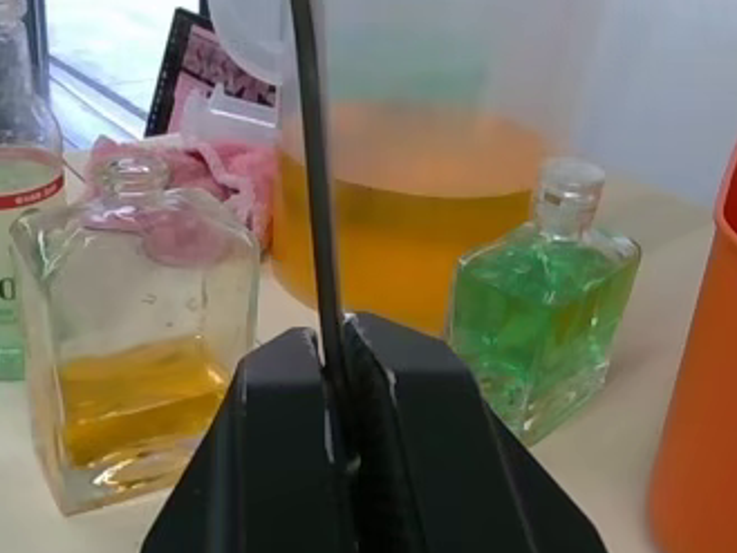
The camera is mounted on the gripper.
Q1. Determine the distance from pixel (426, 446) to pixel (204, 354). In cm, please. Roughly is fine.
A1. 30 cm

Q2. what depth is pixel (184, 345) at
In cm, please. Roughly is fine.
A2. 35 cm

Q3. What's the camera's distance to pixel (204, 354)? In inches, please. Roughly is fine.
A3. 14 in

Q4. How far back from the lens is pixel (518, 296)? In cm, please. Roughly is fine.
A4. 41 cm

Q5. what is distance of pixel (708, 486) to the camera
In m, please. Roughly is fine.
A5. 0.34 m

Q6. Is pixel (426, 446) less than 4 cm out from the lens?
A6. No

